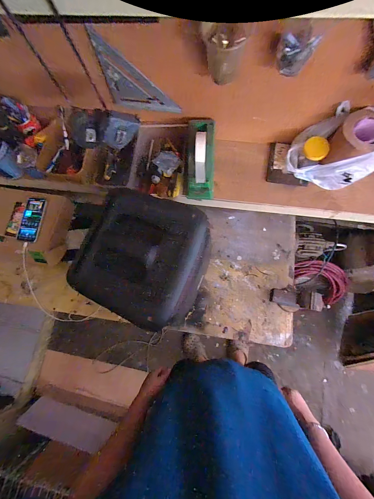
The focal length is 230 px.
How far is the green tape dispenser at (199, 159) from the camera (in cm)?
62.1
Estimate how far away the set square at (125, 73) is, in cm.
54.1
